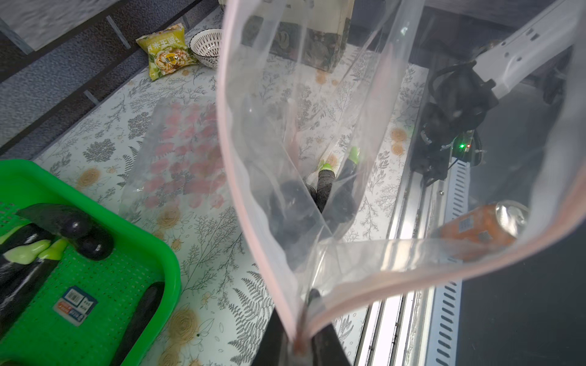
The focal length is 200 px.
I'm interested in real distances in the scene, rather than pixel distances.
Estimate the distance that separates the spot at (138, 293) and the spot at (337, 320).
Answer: approximately 31.1 cm
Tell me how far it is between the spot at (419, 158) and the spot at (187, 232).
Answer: approximately 48.6 cm
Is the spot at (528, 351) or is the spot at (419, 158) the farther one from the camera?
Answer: the spot at (419, 158)
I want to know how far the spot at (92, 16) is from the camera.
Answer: approximately 45.8 cm
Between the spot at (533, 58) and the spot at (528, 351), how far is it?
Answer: approximately 40.1 cm
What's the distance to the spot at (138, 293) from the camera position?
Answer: approximately 32.1 cm
